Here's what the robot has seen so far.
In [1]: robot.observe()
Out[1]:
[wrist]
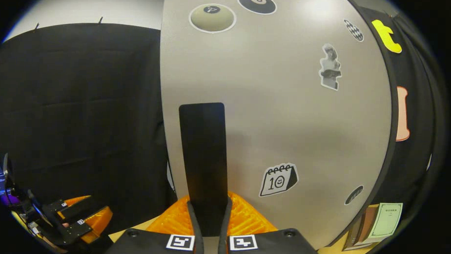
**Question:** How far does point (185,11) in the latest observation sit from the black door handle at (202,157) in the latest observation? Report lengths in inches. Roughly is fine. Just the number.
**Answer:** 7

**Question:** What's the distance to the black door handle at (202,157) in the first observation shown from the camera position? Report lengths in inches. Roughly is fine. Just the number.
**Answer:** 4

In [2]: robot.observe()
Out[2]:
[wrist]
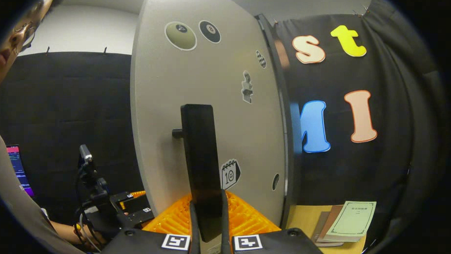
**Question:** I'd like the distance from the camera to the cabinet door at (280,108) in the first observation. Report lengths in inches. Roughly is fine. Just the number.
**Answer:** 5

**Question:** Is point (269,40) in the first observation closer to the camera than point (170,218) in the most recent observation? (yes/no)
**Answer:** no

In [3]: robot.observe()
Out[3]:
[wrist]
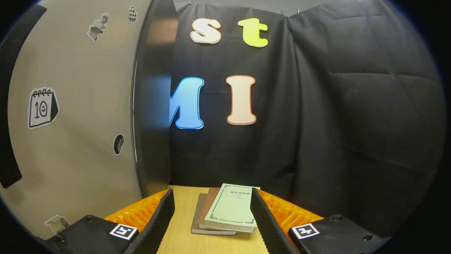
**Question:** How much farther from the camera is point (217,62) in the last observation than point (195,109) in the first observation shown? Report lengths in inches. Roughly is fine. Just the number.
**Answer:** 29

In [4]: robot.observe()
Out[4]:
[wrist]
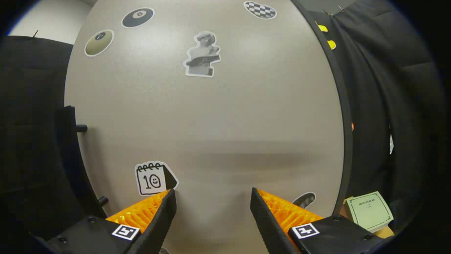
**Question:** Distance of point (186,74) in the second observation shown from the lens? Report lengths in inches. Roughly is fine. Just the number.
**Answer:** 6

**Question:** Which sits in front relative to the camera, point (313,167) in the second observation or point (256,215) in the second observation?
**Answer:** point (256,215) in the second observation

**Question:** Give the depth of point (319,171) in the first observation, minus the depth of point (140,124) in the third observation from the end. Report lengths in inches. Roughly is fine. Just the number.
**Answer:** 1

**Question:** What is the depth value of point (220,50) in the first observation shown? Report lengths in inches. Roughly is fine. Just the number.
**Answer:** 5

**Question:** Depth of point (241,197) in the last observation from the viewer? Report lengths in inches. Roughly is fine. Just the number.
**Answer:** 6

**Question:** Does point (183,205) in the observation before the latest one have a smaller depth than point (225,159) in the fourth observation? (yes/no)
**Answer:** no

